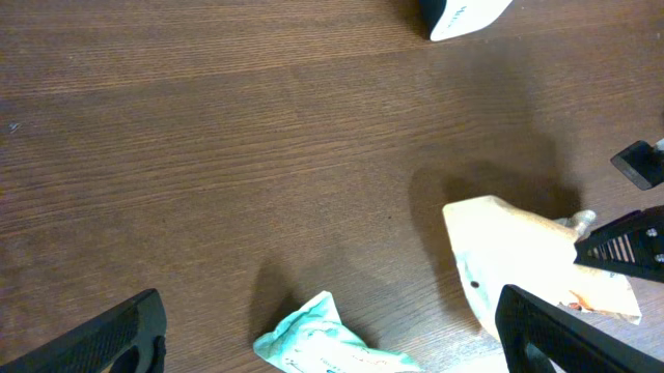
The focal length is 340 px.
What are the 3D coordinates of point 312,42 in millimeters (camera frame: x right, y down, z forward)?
(-20, -143, 333)

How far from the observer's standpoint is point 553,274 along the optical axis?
0.303 meters

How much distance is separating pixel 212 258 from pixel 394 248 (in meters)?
0.169

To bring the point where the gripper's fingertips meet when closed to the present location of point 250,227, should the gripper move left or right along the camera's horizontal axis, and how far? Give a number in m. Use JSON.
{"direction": "left", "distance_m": 0.072}

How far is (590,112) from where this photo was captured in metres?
0.411

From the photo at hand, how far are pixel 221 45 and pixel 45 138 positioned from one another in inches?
6.45

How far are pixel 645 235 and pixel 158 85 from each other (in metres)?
0.432

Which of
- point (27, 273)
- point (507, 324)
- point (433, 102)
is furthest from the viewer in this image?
point (433, 102)

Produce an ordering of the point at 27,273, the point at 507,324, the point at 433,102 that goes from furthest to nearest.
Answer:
1. the point at 433,102
2. the point at 27,273
3. the point at 507,324

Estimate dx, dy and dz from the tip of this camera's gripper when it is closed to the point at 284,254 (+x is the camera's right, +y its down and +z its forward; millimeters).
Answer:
(-42, 27, 208)

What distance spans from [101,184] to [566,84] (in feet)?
1.671

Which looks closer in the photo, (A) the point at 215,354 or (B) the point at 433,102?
(A) the point at 215,354

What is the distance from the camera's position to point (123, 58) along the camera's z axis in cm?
28.9

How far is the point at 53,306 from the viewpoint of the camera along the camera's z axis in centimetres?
25.6

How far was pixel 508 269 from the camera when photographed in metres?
0.303

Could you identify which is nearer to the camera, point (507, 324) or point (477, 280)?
point (507, 324)

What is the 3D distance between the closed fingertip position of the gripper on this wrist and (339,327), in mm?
183

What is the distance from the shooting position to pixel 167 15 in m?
0.302

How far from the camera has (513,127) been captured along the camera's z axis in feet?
1.247

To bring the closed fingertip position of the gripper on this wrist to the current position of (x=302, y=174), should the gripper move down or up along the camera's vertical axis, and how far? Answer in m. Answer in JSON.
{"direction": "up", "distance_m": 0.045}

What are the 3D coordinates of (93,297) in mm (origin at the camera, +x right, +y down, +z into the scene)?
(-189, 88, 263)

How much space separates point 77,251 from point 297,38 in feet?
0.874

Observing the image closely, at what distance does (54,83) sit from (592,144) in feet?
1.845

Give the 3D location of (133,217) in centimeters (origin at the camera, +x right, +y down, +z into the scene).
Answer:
(-16.5, 2.5, 27.7)

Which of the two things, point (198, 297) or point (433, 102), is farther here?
point (433, 102)

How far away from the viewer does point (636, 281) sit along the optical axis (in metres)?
0.398

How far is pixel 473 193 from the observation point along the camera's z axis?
0.358 metres
